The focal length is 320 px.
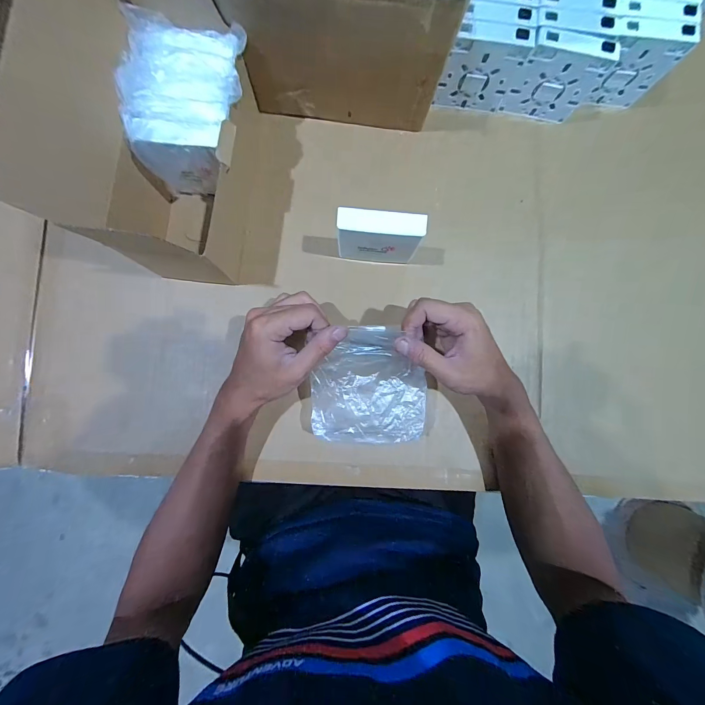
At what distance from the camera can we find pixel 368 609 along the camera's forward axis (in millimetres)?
318

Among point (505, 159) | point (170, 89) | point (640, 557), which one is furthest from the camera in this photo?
point (640, 557)

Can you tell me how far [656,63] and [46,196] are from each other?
637mm

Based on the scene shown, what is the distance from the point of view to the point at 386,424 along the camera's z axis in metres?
0.332

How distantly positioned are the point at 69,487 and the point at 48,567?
0.282 m

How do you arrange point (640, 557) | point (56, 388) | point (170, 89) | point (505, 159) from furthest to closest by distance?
point (640, 557) → point (505, 159) → point (56, 388) → point (170, 89)

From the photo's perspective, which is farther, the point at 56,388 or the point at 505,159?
the point at 505,159

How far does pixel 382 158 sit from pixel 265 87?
152mm

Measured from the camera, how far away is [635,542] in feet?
3.599

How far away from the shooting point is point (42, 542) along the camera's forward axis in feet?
3.627

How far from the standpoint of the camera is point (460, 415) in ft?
1.277

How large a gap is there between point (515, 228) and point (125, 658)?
0.580 meters

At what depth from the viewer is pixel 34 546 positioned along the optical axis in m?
1.103

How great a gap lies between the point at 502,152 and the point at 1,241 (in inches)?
22.68

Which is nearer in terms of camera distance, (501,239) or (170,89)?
(170,89)

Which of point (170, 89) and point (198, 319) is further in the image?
point (198, 319)

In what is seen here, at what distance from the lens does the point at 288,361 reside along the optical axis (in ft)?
0.979

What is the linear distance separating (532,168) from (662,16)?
162 millimetres

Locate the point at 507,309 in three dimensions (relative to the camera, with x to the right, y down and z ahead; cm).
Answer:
(19.4, -5.4, 40.7)

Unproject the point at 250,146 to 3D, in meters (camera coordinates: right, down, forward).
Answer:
(-0.122, -0.247, 0.389)

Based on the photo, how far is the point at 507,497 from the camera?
1.185 ft

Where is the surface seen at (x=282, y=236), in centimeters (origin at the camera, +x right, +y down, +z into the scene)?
(-8.4, -14.0, 39.2)

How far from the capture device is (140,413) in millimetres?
380
